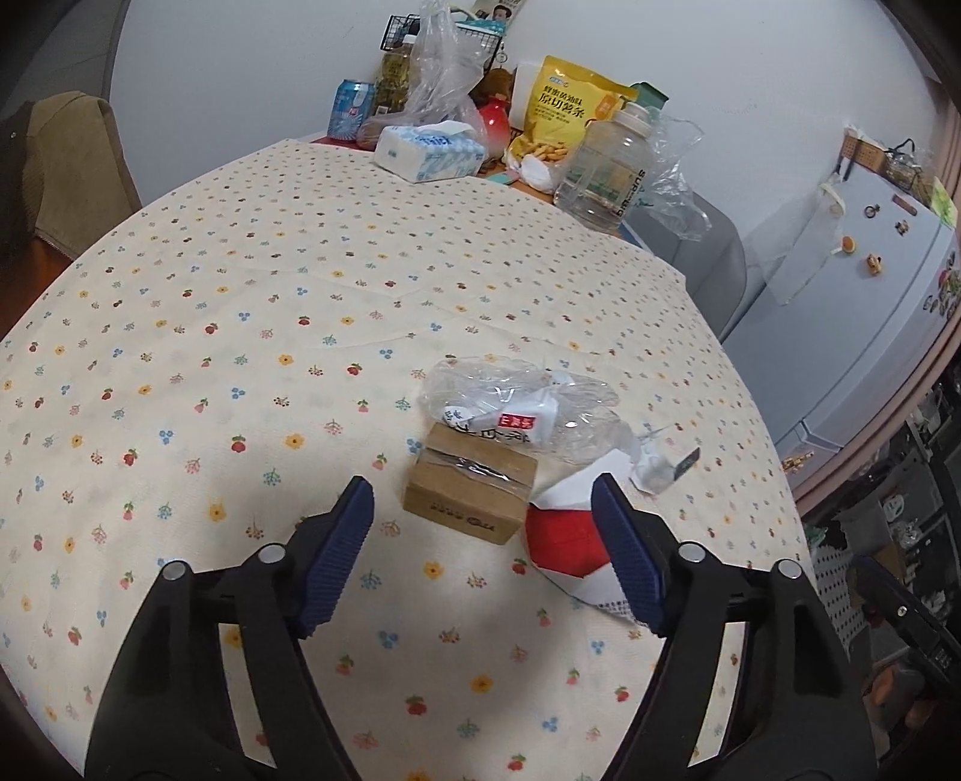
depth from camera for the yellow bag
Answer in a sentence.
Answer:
I'd say 56.7 centimeters.
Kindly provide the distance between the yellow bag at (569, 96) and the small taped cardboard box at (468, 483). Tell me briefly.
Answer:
Around 78.3 centimeters, point to point.
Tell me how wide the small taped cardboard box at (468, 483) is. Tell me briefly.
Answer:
Approximately 4.5 centimeters.
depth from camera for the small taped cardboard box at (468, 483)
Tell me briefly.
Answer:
Estimated at 13.3 centimeters.
